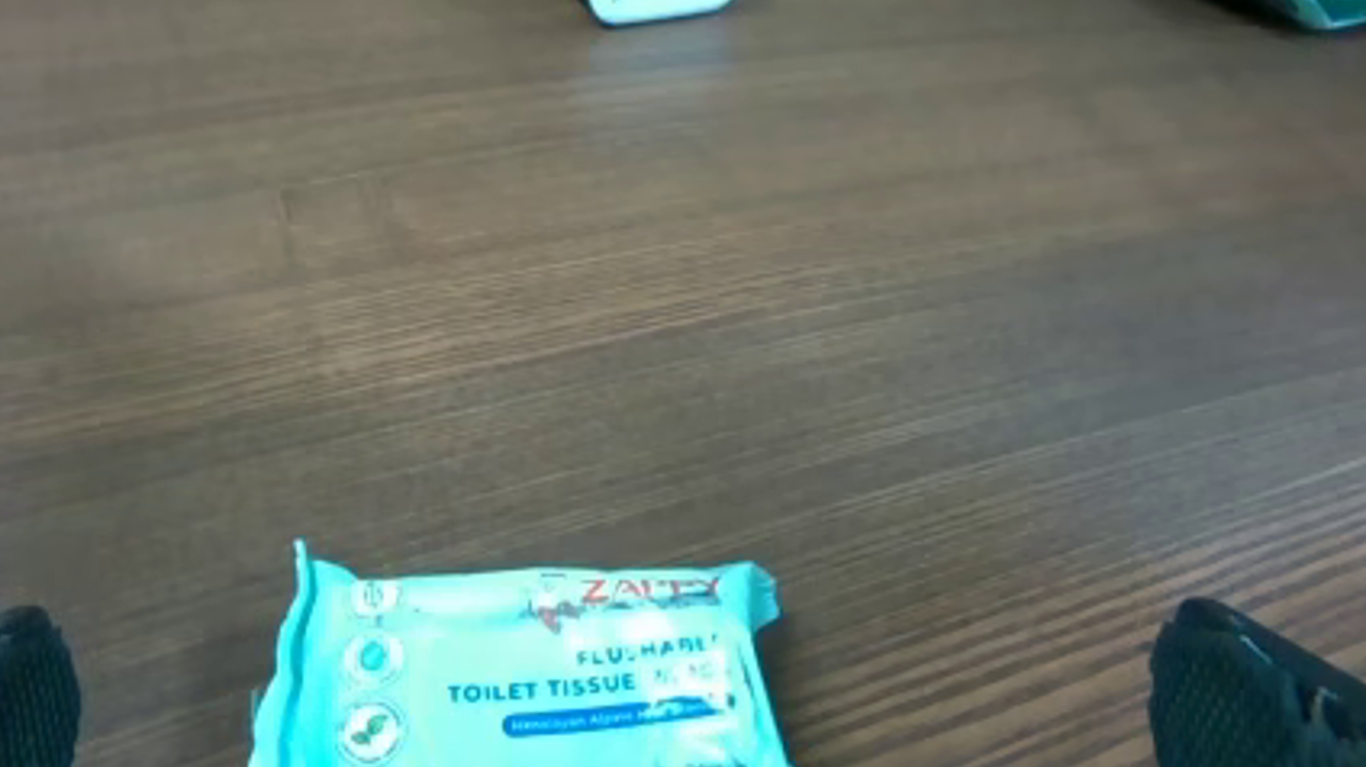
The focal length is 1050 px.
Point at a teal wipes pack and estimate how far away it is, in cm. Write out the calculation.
Pixel: (520, 713)
Edges: (259, 707), (768, 707)
Span in the image = 768 − 259 = 509 px
Actual span ≈ 10.8 cm
Depth = focal length × actual span ÷ span in the image = 1050 × 10.8 ÷ 509 = 22.3 cm
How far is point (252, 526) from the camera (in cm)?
27.7
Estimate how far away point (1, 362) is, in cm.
30.6
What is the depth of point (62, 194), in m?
0.362
